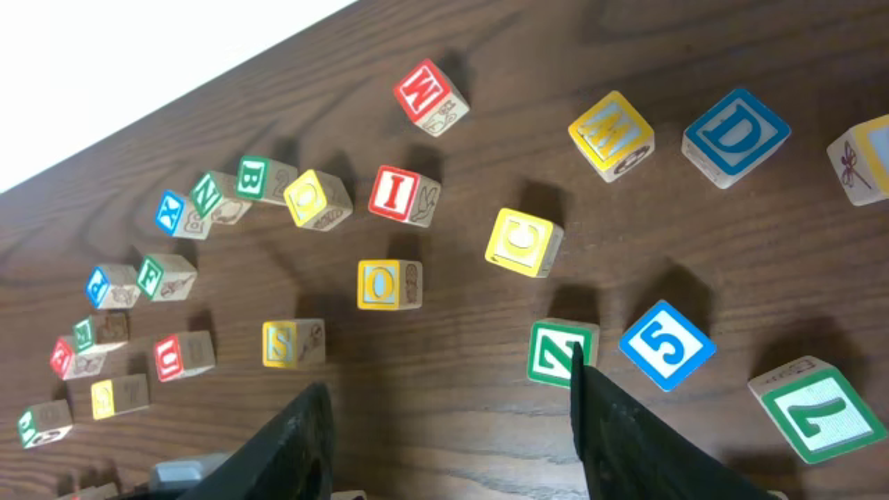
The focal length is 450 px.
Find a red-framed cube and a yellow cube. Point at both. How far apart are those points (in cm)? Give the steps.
Red-framed cube: pixel (406, 193), depth ≈ 27.0 cm
Yellow cube: pixel (525, 236), depth ≈ 23.5 cm
Offset in the image plane ≈ 7.0 cm
Depth offset = 27.0 − 23.5 = 3.5 cm
Distance = √(offset in the image plane² + depth offset²) = √(7.0² + 3.5²) = 7.8 cm
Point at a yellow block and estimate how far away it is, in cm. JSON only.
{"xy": [303, 193], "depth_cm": 30.3}
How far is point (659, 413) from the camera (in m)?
0.229
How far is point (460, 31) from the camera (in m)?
0.297
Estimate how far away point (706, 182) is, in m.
0.228
